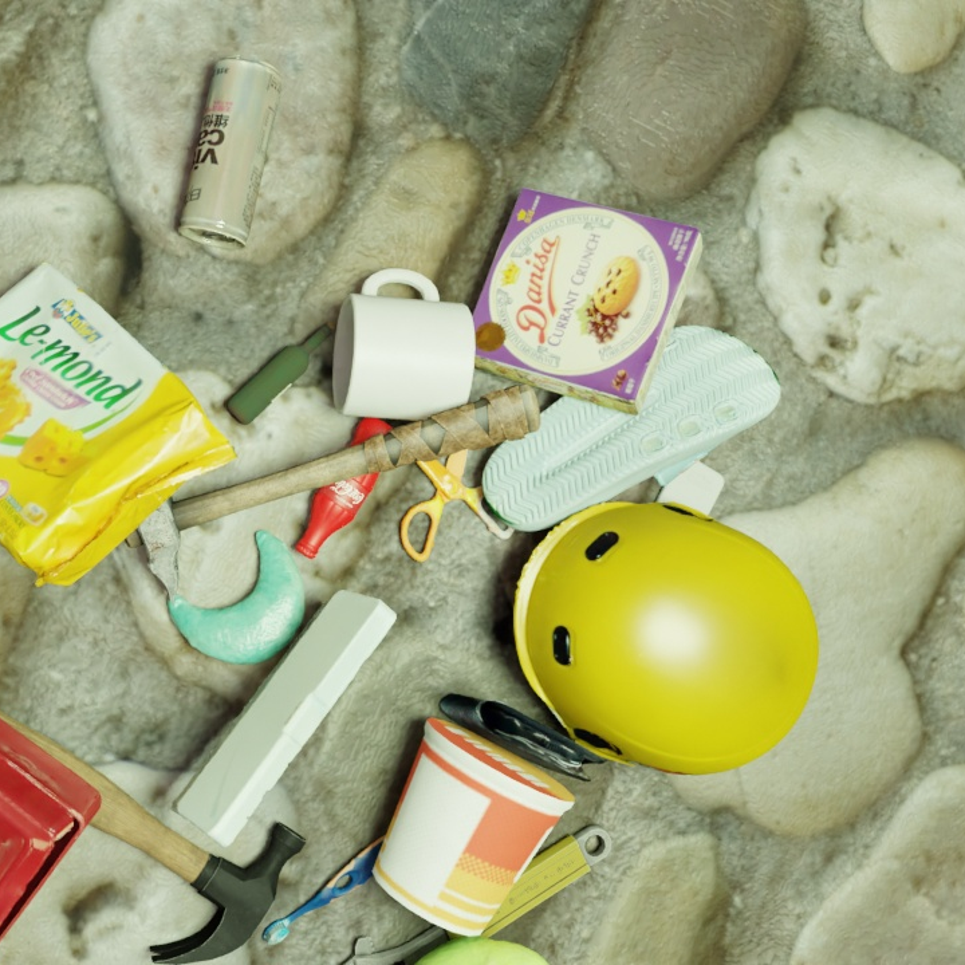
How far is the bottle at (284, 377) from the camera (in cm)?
95.2
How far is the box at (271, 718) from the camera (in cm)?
88.0
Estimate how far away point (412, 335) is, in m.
0.895
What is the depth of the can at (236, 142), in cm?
93.1
